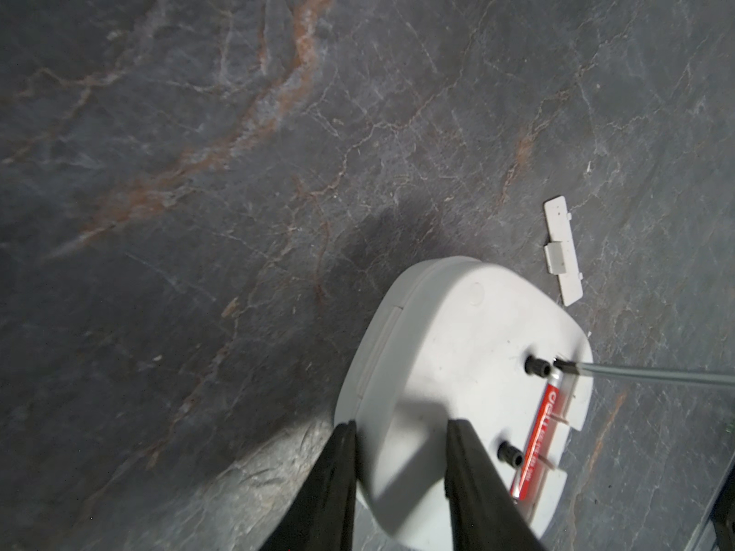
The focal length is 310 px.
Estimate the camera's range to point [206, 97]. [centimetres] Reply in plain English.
Along the camera's viewing axis, point [206, 97] is 10.2 centimetres out.
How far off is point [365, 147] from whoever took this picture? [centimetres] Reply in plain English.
From the viewpoint of this photo, point [365, 147] is 12.1 centimetres away.
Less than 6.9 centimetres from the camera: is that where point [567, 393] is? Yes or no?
no
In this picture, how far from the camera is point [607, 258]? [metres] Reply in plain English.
Seen from the camera, point [607, 258] lies at a depth of 0.180 metres.
